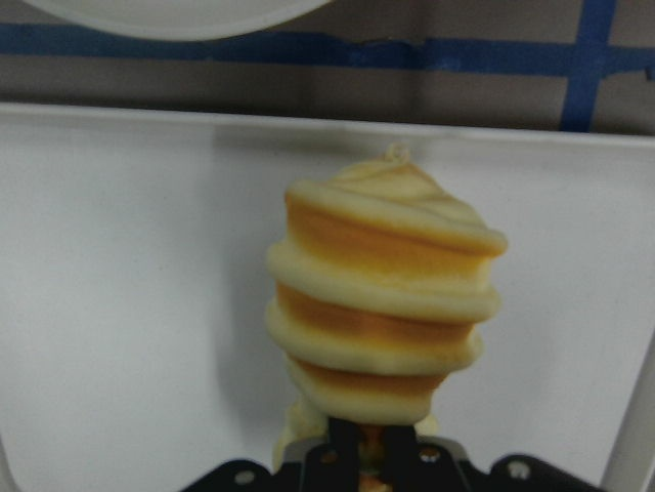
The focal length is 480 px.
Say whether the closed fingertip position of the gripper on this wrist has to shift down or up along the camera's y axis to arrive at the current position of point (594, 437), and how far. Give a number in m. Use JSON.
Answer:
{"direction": "down", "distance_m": 0.023}

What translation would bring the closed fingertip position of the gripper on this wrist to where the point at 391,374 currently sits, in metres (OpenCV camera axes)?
(0.004, -0.024, -0.036)

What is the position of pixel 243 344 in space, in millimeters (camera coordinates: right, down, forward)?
(-36, 41, 200)

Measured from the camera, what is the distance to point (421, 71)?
0.155 meters

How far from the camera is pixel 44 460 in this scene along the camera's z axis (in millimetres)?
236

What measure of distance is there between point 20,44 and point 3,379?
149 mm

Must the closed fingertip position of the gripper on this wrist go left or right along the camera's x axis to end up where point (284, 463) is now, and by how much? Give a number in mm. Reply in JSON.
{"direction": "left", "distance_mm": 23}

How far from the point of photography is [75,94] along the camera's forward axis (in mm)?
168

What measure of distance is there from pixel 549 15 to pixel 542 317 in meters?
0.106

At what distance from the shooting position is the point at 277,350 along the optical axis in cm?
19.9

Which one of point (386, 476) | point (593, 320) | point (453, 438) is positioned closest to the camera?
point (386, 476)

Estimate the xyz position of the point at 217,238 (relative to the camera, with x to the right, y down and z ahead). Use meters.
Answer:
(-0.043, -0.003, 0.183)

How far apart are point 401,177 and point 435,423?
7.9 centimetres

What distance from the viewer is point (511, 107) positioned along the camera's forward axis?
0.156 metres

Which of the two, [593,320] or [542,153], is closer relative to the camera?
[542,153]

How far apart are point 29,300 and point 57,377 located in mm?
39

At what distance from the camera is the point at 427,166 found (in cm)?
16.5

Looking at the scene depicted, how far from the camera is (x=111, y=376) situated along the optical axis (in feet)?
0.698

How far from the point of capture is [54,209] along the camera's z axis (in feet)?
0.606

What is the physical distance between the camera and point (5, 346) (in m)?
0.212

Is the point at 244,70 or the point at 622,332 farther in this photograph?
the point at 622,332

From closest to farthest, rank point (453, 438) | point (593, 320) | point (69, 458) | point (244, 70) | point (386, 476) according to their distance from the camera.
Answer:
point (386, 476), point (244, 70), point (593, 320), point (453, 438), point (69, 458)

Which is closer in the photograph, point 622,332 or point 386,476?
point 386,476

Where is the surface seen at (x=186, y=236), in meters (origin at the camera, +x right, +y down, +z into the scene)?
(-0.055, -0.004, 0.184)

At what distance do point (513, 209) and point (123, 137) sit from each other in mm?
141

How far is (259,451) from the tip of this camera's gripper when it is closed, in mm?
84

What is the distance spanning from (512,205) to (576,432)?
106 mm
